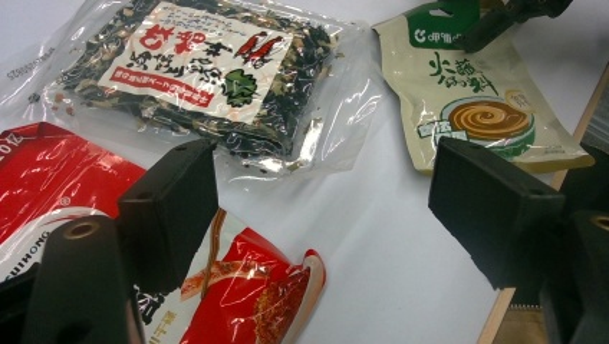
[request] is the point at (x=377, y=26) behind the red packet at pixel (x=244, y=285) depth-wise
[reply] Yep
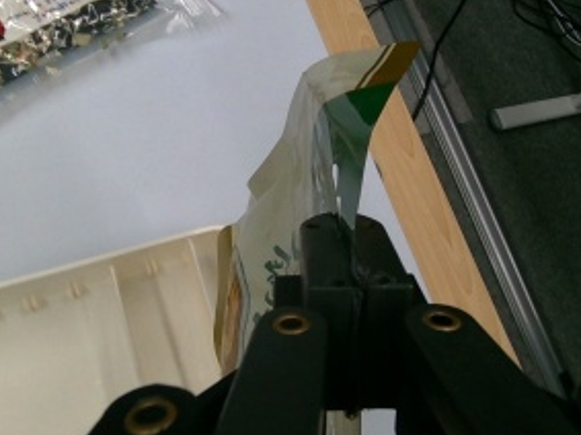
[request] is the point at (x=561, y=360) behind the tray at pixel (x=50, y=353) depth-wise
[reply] Yep
